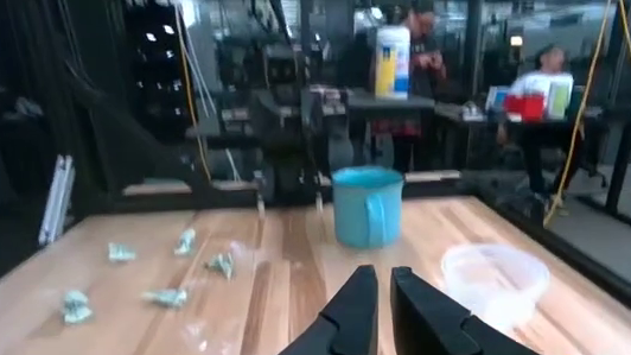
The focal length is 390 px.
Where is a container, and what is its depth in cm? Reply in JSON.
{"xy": [496, 277], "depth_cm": 42.7}
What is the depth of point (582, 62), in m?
3.26
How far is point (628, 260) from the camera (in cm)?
214.8
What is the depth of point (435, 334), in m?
0.07
